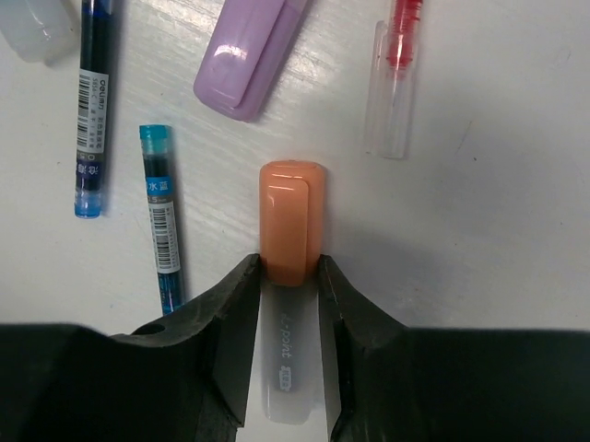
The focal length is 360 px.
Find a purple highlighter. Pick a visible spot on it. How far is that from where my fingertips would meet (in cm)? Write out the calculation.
Where the fingertips would meet: at (289, 264), depth ≈ 14.9 cm
Purple highlighter: at (254, 29), depth ≈ 11.4 cm
Forward = object depth − fingertip depth = 11.4 − 14.9 = -3.5 cm
Right of the fingertips ≈ -1.0 cm
Down from the fingertips ≈ -7.9 cm
Total distance = √(forward² + right² + down²) = √((-3.5)² + (-1.0)² + (-7.9)²) = 8.7 cm
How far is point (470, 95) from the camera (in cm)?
12.4
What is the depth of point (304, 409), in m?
0.172
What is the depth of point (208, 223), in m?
0.148
